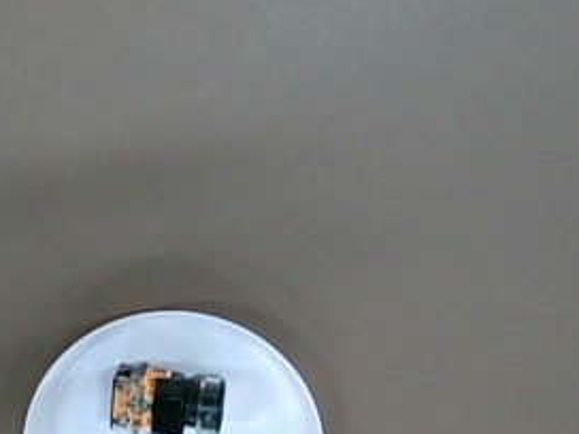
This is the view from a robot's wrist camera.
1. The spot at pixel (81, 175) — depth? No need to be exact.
19 in.
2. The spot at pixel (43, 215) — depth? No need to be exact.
19 in.
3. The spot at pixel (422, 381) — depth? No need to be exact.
20 in.
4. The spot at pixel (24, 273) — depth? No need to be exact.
19 in.
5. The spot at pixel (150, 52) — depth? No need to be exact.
18 in.
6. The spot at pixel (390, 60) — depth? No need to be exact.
19 in.
